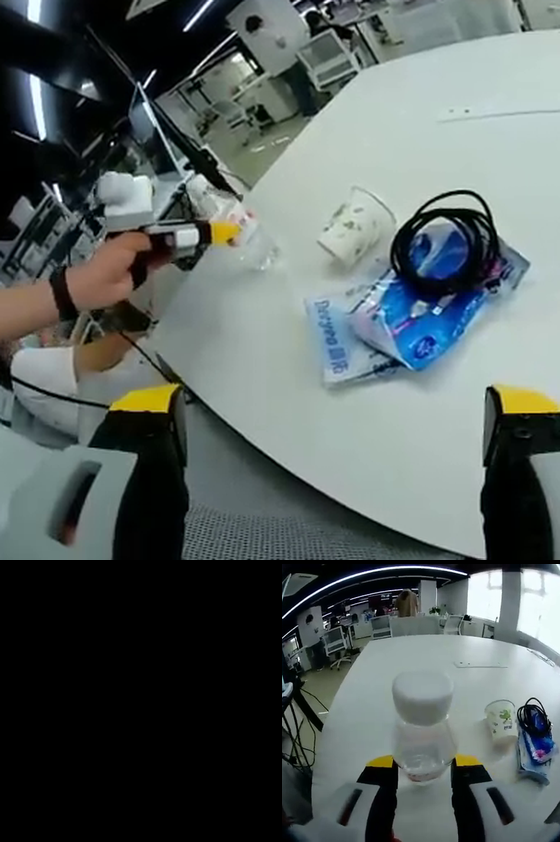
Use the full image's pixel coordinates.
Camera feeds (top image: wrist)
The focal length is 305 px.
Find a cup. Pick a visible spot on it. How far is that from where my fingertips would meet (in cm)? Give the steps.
Where the fingertips would meet: pixel (351, 379), depth ≈ 12.8 cm
Cup: pixel (353, 225), depth ≈ 34.1 cm
Forward = object depth - fingertip depth = 34.1 - 12.8 = 21.3 cm
Right of the fingertips ≈ 1.9 cm
Down from the fingertips ≈ -8.9 cm
Distance = sqrt(forward^2 + right^2 + down^2) = sqrt(21.3^2 + 1.9^2 + (-8.9)^2) = 23.2 cm
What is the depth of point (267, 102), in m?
4.07
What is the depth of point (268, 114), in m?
4.24
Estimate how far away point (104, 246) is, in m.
0.29
